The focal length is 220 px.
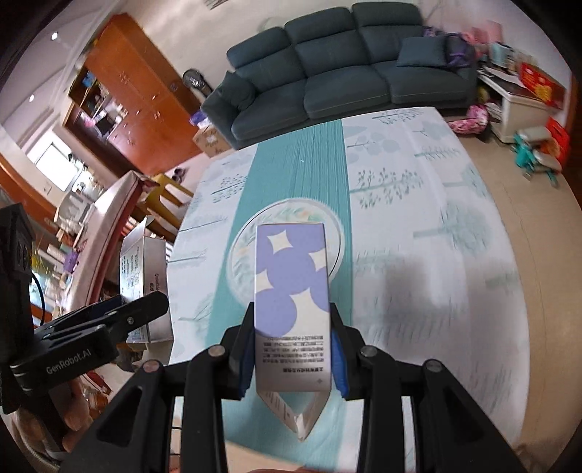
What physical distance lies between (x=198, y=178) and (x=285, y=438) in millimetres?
2269

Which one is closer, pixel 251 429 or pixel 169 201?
pixel 251 429

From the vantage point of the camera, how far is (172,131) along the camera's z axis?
6.606 feet

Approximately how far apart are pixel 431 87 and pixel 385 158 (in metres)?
1.210

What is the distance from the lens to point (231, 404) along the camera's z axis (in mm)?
252

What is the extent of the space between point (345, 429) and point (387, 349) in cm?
10.8

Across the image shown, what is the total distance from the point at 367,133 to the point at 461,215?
26.1cm

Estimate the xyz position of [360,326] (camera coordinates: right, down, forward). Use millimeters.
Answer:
(81, 90, 244)

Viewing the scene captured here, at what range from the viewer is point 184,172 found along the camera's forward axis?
2.274 metres

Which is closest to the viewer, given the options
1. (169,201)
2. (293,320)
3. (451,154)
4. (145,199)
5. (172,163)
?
(293,320)

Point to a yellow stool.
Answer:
(167,189)

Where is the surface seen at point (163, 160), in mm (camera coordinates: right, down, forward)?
(-1689, -1195, 2416)

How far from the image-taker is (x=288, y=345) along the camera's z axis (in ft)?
0.315

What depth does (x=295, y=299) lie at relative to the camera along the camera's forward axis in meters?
0.103

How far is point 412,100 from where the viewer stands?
0.999 m

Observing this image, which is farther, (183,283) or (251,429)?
(183,283)

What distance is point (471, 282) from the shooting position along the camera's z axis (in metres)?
0.205

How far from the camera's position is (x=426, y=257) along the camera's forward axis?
0.246 m
